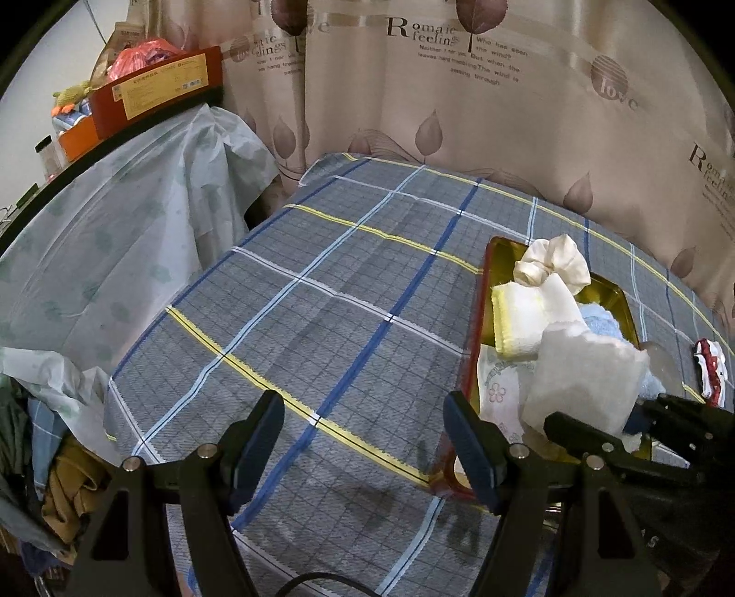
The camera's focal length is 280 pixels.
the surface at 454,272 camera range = 0.290 meters
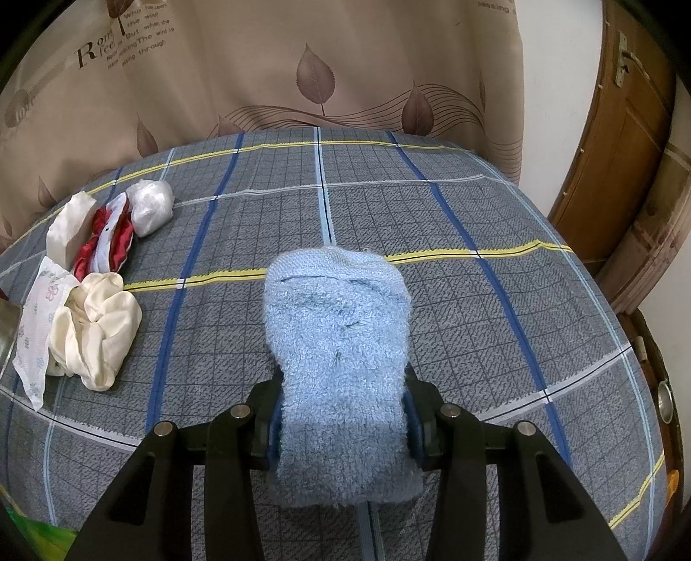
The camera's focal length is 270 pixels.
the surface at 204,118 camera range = 0.281 meters
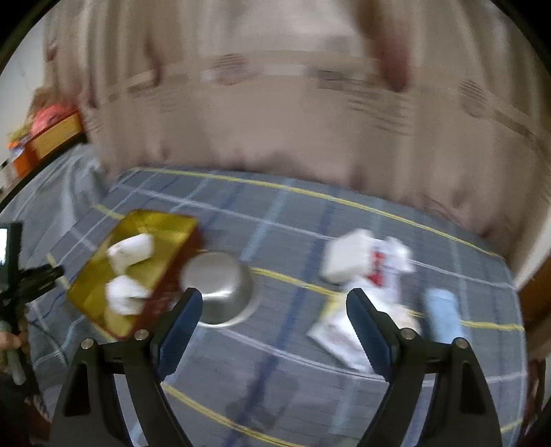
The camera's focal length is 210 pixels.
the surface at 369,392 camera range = 0.183 meters
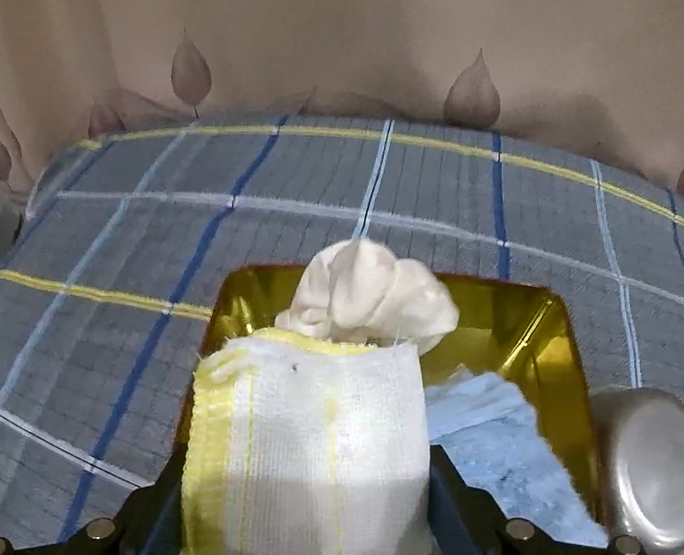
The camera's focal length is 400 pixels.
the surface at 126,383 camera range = 0.203 meters
